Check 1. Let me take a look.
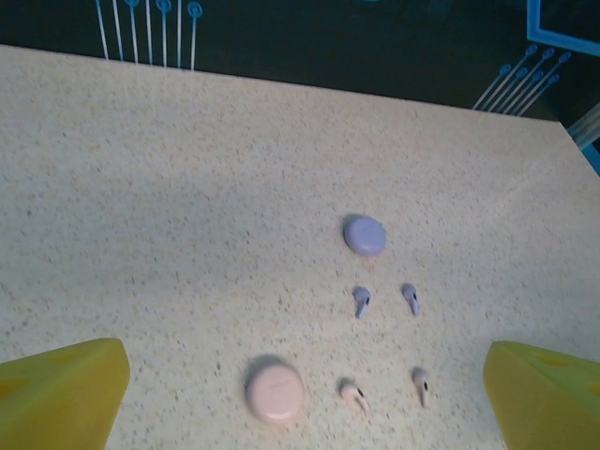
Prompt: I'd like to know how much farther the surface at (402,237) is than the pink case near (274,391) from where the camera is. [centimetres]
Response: 15.5

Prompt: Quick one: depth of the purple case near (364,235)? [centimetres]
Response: 41.9

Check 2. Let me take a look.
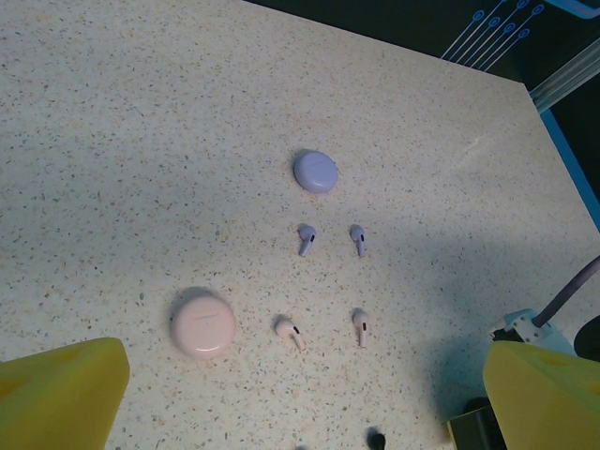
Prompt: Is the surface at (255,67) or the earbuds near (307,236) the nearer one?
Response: earbuds near (307,236)

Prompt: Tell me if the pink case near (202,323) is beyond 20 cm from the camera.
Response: Yes.

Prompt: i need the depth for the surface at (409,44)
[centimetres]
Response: 61.0

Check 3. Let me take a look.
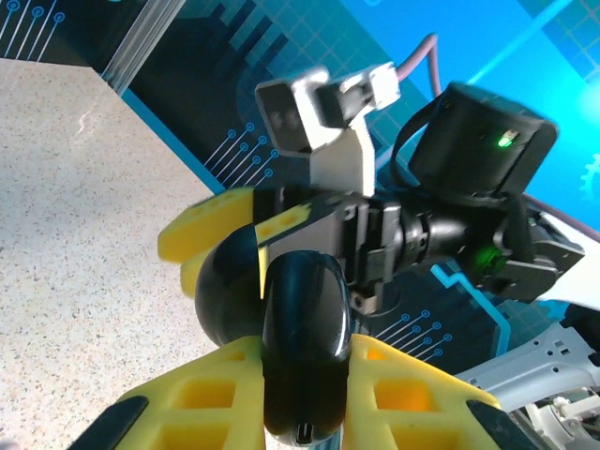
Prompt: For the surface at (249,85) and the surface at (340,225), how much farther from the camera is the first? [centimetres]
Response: 54.5

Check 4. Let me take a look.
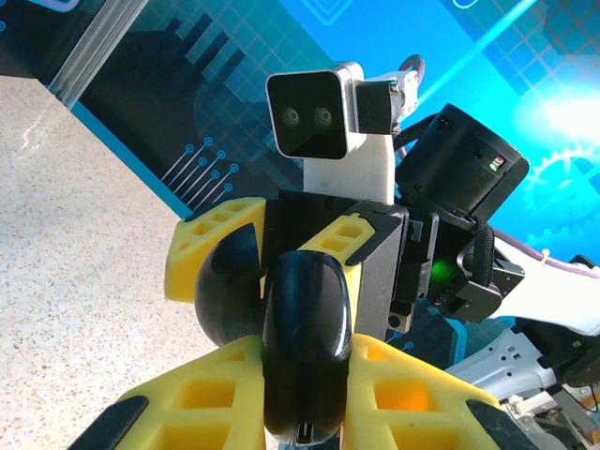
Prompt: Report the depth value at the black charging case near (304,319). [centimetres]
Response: 7.4

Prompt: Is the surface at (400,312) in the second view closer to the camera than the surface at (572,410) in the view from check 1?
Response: No.

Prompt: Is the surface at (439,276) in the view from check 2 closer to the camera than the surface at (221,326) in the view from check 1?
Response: No.

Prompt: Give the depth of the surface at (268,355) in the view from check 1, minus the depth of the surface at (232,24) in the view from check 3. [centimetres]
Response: -34.7

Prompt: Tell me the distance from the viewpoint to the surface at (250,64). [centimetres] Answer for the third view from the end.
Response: 44.9

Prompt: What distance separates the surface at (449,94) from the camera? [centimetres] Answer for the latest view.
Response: 64.7

